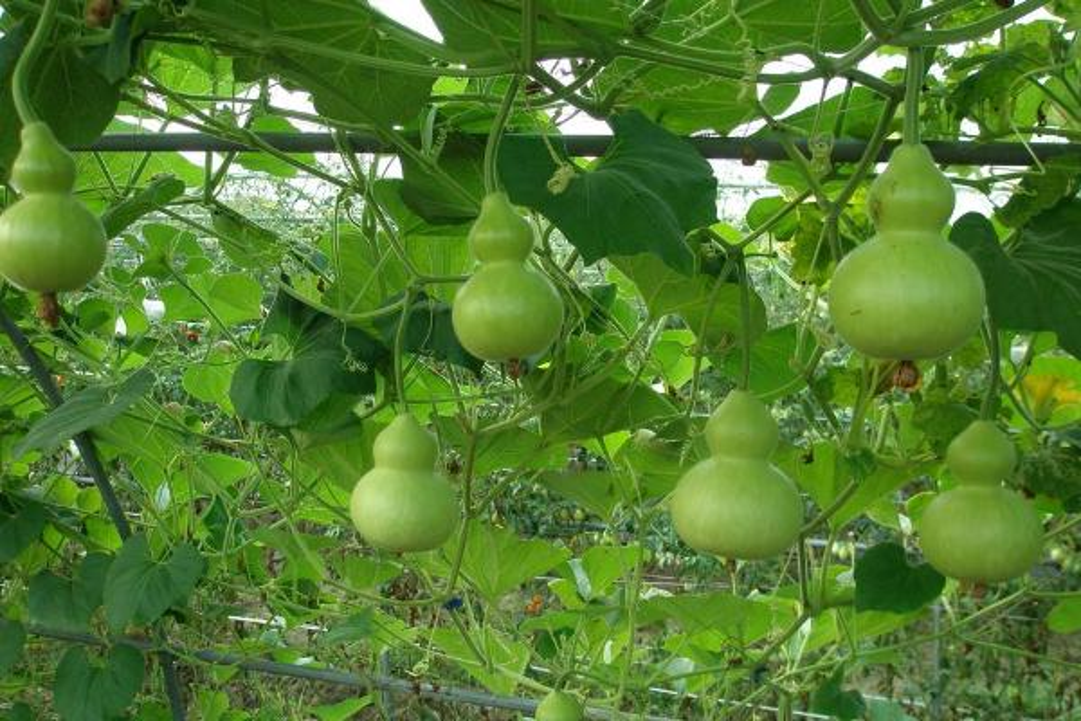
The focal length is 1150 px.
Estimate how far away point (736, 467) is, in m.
0.737
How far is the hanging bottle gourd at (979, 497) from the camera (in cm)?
73.9
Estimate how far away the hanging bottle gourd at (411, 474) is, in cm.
81.6
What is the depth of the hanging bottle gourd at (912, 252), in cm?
56.2
